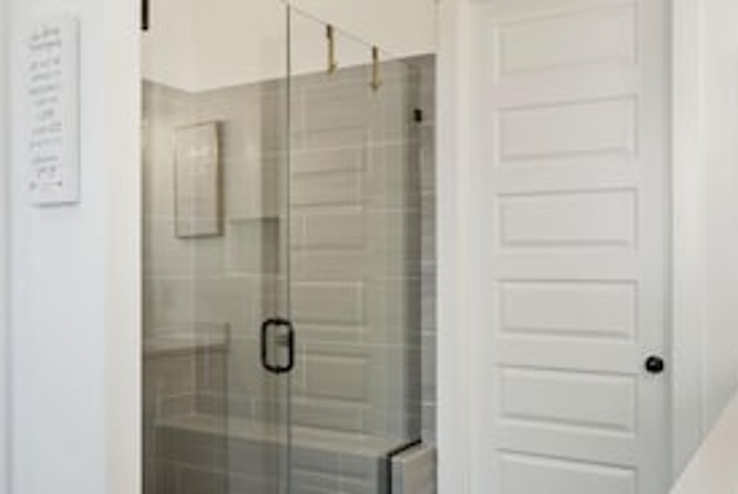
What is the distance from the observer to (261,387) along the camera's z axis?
2.98m

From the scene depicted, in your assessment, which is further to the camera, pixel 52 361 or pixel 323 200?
pixel 323 200

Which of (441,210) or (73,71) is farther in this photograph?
(441,210)

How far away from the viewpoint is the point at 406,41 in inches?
143

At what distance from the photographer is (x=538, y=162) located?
3370mm

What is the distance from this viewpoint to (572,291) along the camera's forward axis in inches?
130

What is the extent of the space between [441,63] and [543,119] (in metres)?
0.50

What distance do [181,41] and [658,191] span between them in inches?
73.5

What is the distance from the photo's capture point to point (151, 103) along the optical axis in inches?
96.8

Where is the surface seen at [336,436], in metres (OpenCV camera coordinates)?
(-0.15, 0.81, 3.33)

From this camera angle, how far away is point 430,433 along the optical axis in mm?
3514

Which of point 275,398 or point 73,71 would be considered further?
point 275,398

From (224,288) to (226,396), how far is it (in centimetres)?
40

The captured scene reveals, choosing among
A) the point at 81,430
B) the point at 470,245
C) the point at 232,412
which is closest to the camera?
the point at 81,430

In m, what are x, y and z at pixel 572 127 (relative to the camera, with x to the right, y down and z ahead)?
(0.80, -0.47, 3.31)

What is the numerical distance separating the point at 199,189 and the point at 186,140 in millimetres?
179

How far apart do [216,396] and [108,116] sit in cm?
131

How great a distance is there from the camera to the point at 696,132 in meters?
3.01

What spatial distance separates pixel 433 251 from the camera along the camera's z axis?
3.54 meters

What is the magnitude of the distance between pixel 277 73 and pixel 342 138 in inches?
16.9

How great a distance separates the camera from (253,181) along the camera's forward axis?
3.00m

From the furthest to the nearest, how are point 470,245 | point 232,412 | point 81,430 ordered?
point 470,245
point 232,412
point 81,430

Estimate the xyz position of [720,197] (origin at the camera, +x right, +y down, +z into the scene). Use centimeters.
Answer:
(123, -17, 299)
